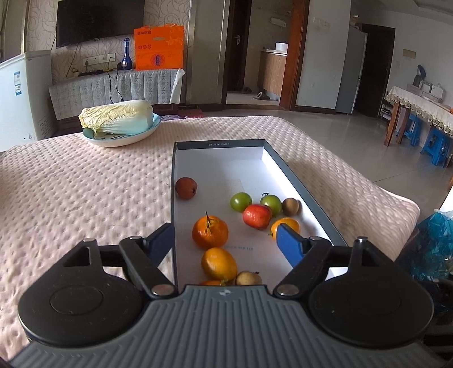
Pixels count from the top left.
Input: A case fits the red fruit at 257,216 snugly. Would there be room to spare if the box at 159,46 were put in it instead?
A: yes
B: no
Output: B
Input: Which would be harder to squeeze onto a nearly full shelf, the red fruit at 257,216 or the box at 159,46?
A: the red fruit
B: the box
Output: B
